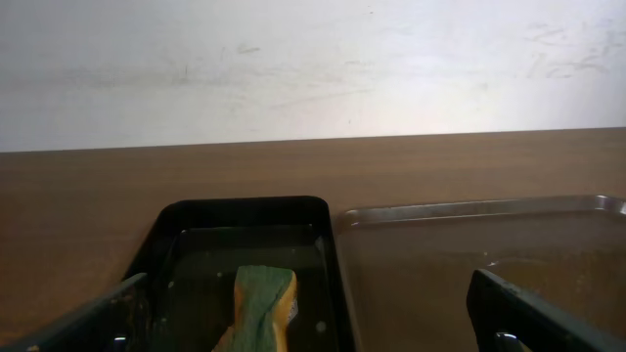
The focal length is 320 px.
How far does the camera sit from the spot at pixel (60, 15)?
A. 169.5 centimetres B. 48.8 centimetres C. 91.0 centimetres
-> B
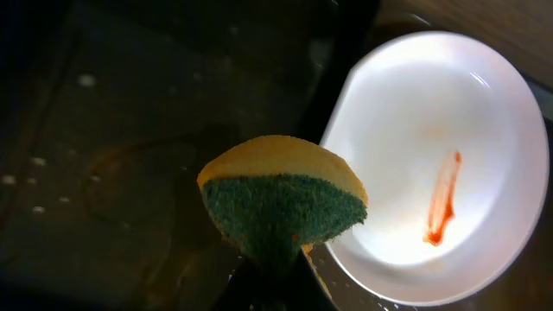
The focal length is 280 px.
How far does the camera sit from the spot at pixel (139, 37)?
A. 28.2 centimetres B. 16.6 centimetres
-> B
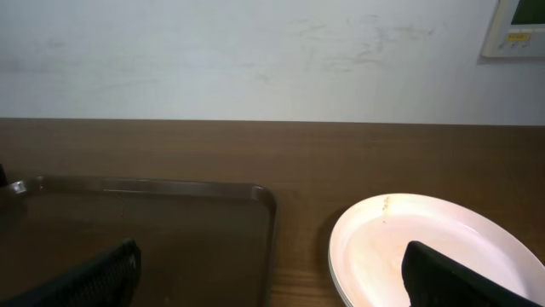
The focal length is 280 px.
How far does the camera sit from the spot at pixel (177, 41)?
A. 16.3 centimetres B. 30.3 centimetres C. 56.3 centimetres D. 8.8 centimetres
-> C
